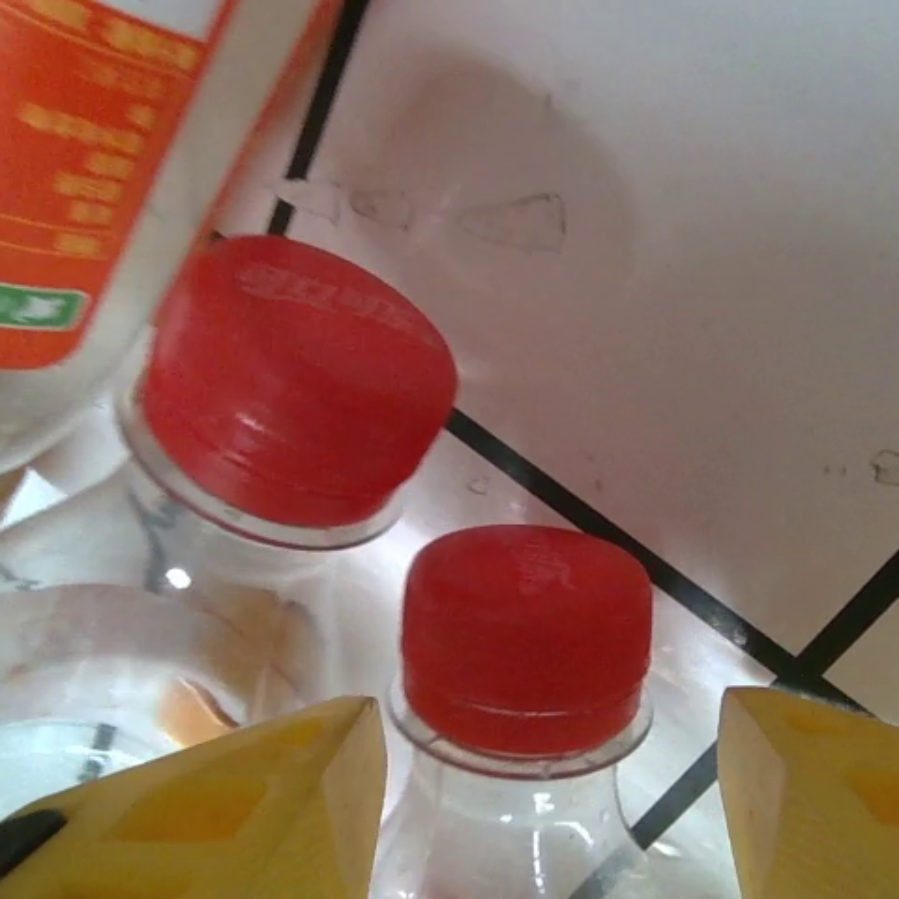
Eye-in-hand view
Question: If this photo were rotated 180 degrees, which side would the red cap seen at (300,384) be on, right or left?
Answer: right

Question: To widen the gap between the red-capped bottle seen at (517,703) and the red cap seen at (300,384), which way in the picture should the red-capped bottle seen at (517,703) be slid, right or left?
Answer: right

